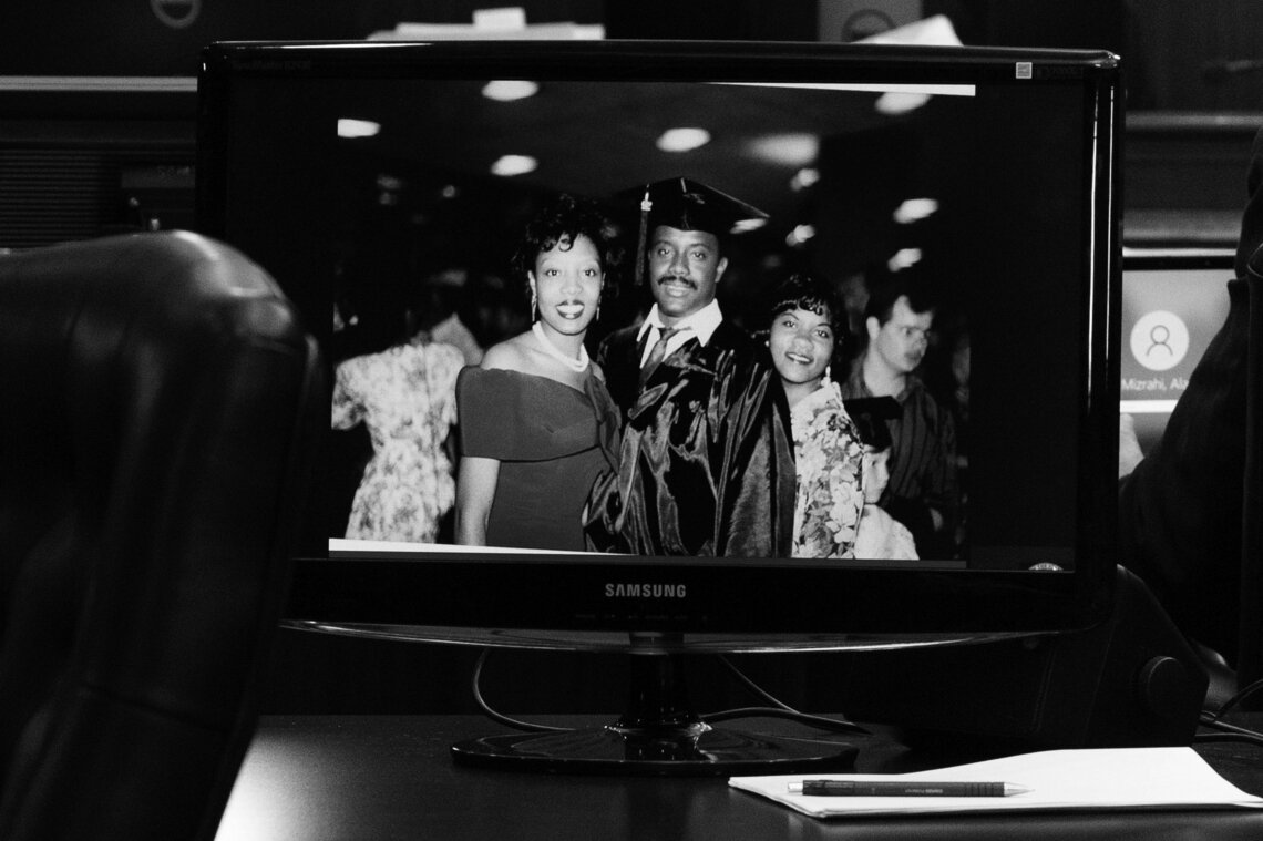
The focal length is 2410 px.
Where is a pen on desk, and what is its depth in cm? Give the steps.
Position in the image: (901, 787)
Opposite edges: (790, 787), (1029, 789)
Apparent span = sqrt((1029 - 790)^2 + (789 - 787)^2) = 239 px
Actual span ≈ 13.2 cm
Distance = focal length * actual span / apparent span = 2410 * 13.2 / 239 = 133.1 cm
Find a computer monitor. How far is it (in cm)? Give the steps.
Position in the image: (829, 206)
Opposite edges: (204, 206), (1112, 396)
Apparent span = sqrt((1112 - 204)^2 + (396 - 206)^2) = 928 px
Actual span ≈ 57.5 cm
Distance = focal length * actual span / apparent span = 2410 * 57.5 / 928 = 149.3 cm
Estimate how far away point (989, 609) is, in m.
1.492
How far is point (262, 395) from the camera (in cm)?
98.2
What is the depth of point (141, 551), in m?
0.975
